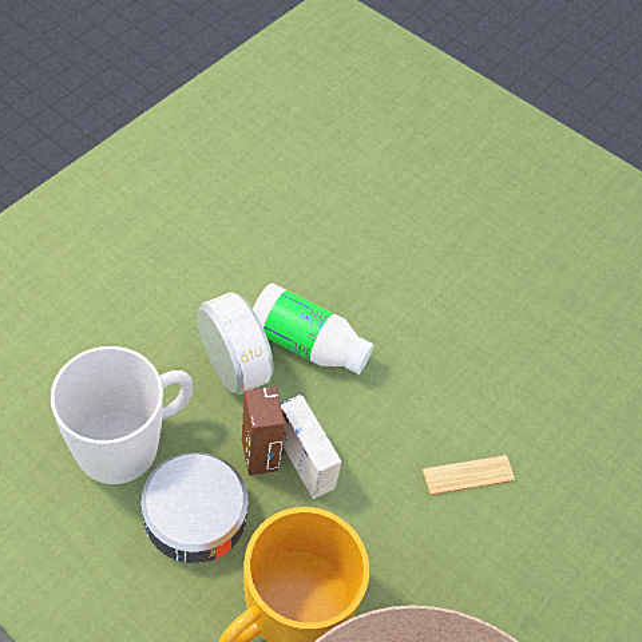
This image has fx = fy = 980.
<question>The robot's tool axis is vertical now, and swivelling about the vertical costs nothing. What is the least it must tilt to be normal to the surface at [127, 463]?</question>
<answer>~85°</answer>
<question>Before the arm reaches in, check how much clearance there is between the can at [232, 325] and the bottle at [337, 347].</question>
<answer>~0.8 cm</answer>
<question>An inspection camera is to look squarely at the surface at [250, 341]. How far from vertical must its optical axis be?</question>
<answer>~34°</answer>
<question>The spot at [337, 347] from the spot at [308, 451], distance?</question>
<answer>~11.4 cm</answer>
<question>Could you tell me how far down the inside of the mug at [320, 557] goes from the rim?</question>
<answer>~7.4 cm</answer>
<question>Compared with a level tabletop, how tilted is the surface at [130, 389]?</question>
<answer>~84°</answer>
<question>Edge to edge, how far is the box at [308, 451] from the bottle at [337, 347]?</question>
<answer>~5.4 cm</answer>
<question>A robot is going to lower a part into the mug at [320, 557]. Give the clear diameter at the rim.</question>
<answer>~8.2 cm</answer>
